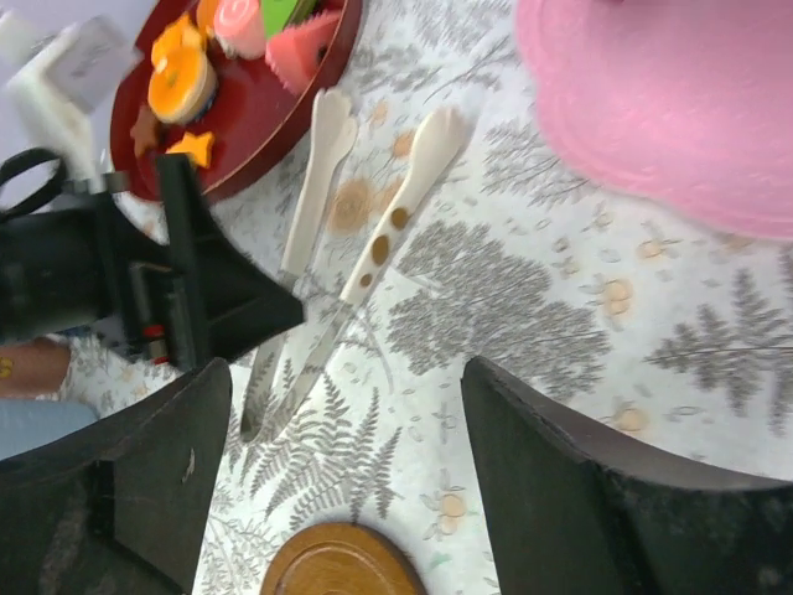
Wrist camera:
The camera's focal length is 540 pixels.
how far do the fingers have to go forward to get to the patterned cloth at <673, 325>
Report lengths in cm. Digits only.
6.2

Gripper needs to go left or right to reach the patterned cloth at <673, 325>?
right

